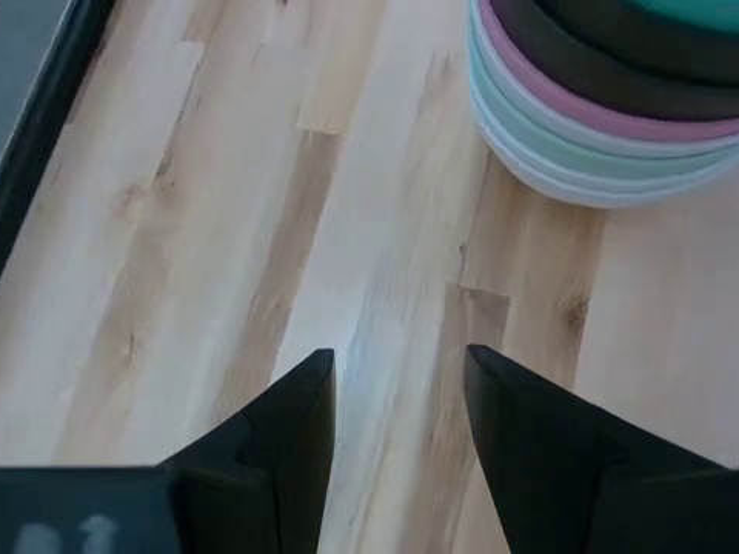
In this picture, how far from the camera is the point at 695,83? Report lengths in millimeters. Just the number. 158
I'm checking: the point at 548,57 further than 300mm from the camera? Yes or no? No.
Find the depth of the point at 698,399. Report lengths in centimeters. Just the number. 27.7
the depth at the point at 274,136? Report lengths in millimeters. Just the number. 353
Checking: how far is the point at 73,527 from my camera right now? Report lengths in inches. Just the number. 1.4
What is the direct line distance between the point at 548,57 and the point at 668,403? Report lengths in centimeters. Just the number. 20.4
